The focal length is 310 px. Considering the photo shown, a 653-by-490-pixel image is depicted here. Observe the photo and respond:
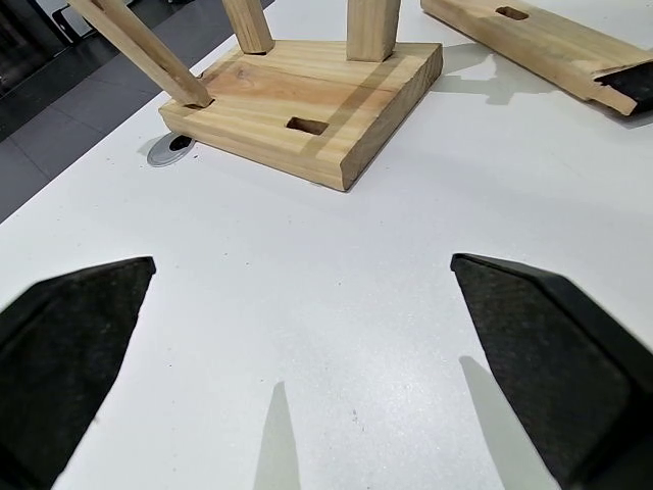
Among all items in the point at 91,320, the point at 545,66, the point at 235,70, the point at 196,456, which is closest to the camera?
the point at 91,320

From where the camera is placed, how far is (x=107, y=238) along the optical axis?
0.28 m

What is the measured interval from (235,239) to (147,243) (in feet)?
0.28

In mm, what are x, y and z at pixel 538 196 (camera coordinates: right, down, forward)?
(121, -35, 175)

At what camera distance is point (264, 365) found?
0.17m

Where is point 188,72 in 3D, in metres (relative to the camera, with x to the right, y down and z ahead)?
(-0.121, -0.165, 0.275)

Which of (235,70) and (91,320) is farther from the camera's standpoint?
(235,70)

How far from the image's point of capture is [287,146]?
229mm

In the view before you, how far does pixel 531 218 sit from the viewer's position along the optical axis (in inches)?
6.64

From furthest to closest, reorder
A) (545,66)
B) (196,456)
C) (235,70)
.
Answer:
(235,70)
(545,66)
(196,456)

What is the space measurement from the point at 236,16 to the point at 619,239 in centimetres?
36.0

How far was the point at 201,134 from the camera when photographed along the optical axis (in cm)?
29.9

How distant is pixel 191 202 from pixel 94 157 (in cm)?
21.0

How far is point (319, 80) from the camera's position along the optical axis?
26.7 centimetres

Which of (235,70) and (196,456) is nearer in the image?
(196,456)

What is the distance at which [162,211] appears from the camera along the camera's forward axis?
0.28 m

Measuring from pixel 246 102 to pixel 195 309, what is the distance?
0.19 meters

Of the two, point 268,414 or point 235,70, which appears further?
point 235,70

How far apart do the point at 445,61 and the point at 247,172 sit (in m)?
0.21

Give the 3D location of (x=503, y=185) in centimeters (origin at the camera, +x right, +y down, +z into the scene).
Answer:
(10.8, -4.5, 18.7)

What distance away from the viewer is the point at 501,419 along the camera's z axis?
124 millimetres

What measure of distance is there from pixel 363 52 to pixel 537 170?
0.17 m

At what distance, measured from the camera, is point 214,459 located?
14.7cm
